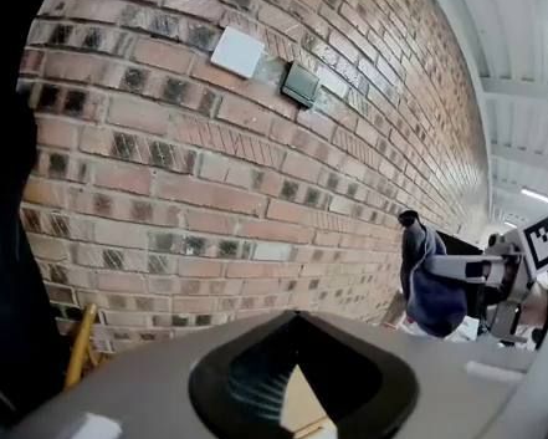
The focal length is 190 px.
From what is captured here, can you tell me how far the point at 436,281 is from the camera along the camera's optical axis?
176mm

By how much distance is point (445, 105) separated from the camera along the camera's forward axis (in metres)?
0.661

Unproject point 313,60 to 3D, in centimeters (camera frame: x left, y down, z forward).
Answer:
(-8.8, -38.4, 36.7)

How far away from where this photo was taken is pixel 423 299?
0.178 meters

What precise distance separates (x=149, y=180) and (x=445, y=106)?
128.4 centimetres

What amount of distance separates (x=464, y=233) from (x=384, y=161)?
1.410 metres

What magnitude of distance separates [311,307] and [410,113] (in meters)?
0.870

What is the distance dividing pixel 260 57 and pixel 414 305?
1.672ft

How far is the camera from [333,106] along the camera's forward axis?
433 mm

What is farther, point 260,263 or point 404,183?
point 404,183

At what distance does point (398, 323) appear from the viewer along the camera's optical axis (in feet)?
3.427

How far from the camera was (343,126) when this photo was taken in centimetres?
46.7

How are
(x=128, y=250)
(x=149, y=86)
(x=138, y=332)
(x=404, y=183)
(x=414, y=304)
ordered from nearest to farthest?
(x=414, y=304)
(x=149, y=86)
(x=128, y=250)
(x=138, y=332)
(x=404, y=183)

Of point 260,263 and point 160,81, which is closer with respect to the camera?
point 160,81

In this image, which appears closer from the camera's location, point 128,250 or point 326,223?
point 128,250

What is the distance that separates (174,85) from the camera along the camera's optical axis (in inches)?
11.29

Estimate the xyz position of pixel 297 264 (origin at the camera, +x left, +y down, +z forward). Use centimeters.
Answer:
(-7.3, 14.0, 57.4)

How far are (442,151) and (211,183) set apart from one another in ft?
3.828

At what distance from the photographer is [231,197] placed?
41.3 centimetres

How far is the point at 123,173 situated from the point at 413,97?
939mm

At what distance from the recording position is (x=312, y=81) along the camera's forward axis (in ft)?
1.231

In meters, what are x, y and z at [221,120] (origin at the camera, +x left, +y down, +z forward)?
(0.106, -0.197, 0.347)

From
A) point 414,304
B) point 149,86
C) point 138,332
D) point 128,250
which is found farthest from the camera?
point 138,332
